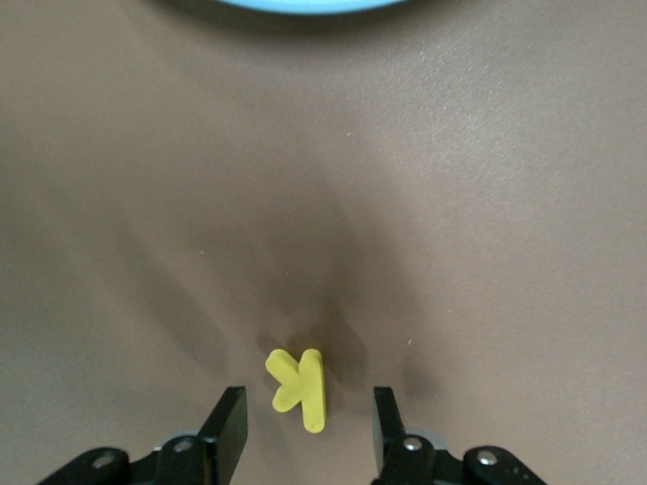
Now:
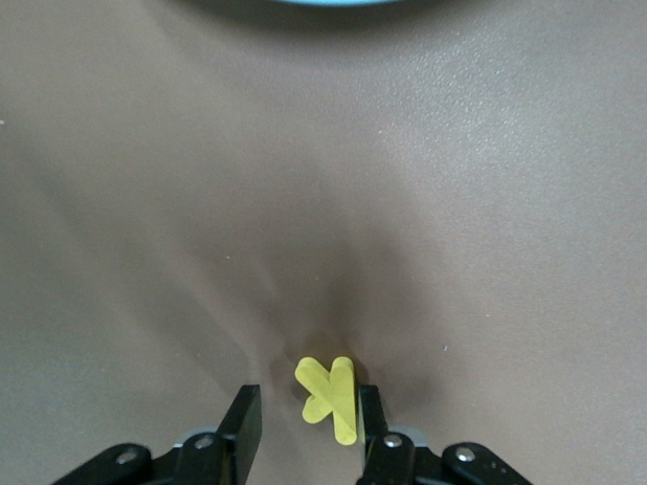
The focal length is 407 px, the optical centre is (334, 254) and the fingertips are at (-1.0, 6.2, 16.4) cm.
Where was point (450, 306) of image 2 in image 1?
[437, 301]
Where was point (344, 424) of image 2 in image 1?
[312, 413]
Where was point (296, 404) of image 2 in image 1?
[267, 394]
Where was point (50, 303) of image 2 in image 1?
[29, 294]
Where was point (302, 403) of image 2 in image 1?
[273, 393]
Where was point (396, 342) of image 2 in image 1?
[378, 336]
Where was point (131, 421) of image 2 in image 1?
[108, 409]
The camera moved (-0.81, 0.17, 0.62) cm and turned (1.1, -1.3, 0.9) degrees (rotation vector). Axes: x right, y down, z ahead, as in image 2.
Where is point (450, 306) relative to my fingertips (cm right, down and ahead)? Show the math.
Same point in image 1: (437, 301)
Lens distortion: small
With the camera's turn undone = (437, 301) rotated by (-1.1, 1.3, -0.9) degrees = (448, 308)
Disparity in x = 448 - 450 = -2 px, too small to triangulate
Estimated depth ≈ 15.0 cm
Right of the camera = (x - centre x) × depth / focal length = (450 - 334) × 15.0 / 407 = 4.3 cm
Down from the camera = (y - centre y) × depth / focal length = (306 - 254) × 15.0 / 407 = 1.9 cm
Offset = (right, down, depth) - fingertips = (4.3, 1.9, 15.0) - (-1.0, 6.2, 16.4) = (5.3, -4.3, -1.4) cm
Would the fingertips close on that exact spot? no
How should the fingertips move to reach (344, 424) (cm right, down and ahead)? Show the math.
Same point in image 1: (312, 413)
Lens distortion: small
With the camera's turn undone = (312, 413) rotated by (-1.1, 1.3, -0.9) degrees = (324, 422)
Disparity in x = 324 - 344 = -20 px
Pixels from centre = 324 - 334 = -10 px
Depth = (focal length × move right - pixels from centre × move ahead) / disparity = (407 × (-0.81) - (-10) × 0.62) / (-20) = (-329.67 - (-6.2)) / (-20) = -323.47 / (-20) = 16.2 cm
Right of the camera = (x - centre x) × depth / focal length = (344 - 334) × 16.2 / 407 = 0.4 cm
Down from the camera = (y - centre y) × depth / focal length = (424 - 254) × 16.2 / 407 = 6.8 cm
Offset = (right, down, depth) - fingertips = (0.4, 6.8, 16.2) - (-1.0, 6.2, 16.4) = (1.4, 0.6, -0.2) cm
Would the fingertips close on that exact spot? yes
